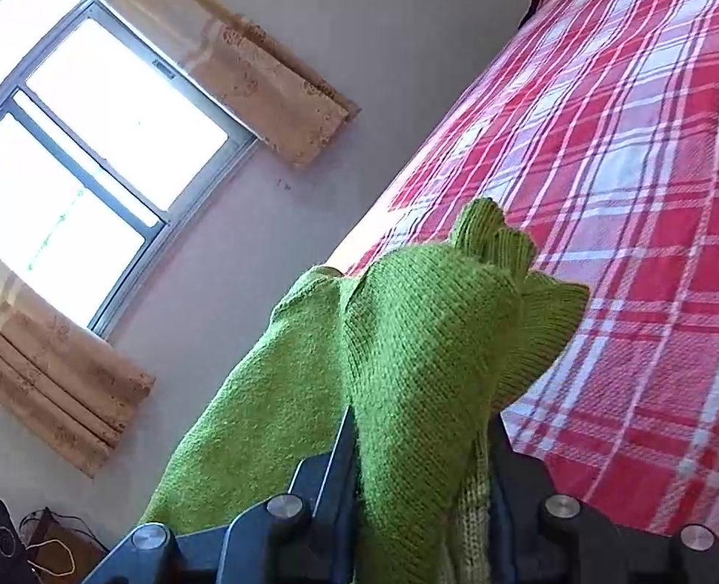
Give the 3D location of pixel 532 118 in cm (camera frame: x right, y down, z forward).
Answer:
(18.3, -19.0, 44.4)

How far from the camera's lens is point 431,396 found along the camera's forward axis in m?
0.095

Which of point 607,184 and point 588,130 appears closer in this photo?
point 607,184

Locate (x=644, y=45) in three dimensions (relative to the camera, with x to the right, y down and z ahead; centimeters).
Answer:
(27.1, -24.7, 33.5)

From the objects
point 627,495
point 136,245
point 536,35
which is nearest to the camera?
point 627,495

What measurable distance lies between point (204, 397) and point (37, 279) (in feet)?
2.582

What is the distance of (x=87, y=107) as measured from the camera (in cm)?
137.6

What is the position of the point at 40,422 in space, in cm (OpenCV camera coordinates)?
(-118.2, 46.1, 131.5)

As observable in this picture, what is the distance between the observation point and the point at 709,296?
0.503ft

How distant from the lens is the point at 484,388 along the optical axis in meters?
0.095

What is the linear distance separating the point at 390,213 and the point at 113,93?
1.391m

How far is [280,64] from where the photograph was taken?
1.333 meters

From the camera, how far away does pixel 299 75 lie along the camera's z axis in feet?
4.573

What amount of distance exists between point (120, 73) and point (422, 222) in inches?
59.87

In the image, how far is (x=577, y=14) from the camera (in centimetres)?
63.4

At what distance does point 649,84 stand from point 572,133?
84 mm

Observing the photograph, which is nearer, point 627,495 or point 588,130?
point 627,495

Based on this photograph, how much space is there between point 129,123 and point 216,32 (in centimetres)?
46.1

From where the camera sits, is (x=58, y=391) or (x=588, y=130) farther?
(x=58, y=391)

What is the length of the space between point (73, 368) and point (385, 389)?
61.48 inches

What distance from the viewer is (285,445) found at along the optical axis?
14.2 centimetres

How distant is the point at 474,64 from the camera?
168.9 cm

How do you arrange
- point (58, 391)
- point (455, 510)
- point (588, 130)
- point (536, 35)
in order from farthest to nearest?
1. point (58, 391)
2. point (536, 35)
3. point (588, 130)
4. point (455, 510)
